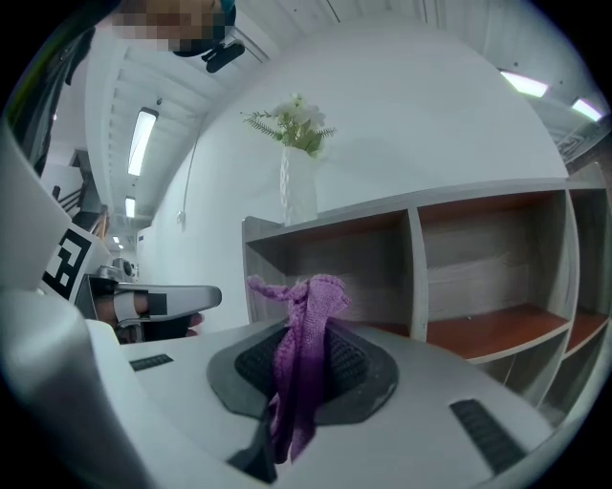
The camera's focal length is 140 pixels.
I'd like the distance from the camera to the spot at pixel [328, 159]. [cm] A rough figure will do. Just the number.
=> 36
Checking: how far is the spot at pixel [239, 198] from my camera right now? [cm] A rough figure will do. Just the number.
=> 54
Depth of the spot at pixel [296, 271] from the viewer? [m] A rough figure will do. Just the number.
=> 0.39
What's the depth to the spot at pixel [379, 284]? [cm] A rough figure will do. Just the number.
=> 29
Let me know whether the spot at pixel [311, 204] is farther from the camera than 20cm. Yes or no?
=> yes
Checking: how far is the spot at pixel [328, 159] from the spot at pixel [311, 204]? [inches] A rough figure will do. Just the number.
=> 8
